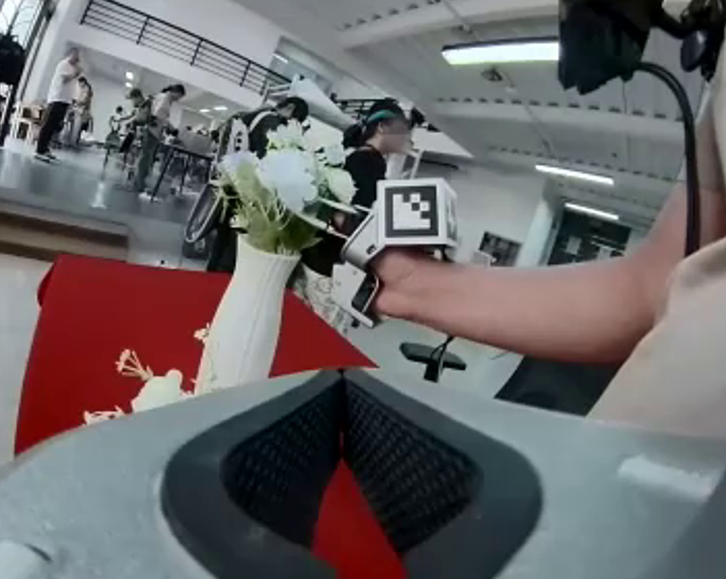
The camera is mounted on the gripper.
From where the picture was taken, the surface at (162, 230) is about 2.71 m away.
From where the picture was taken, the surface at (106, 193) is about 2.83 m away.
From where the picture was taken, the surface at (435, 338) is about 3.40 m away.
From where the picture was taken, the surface at (87, 383) is about 0.34 m away.
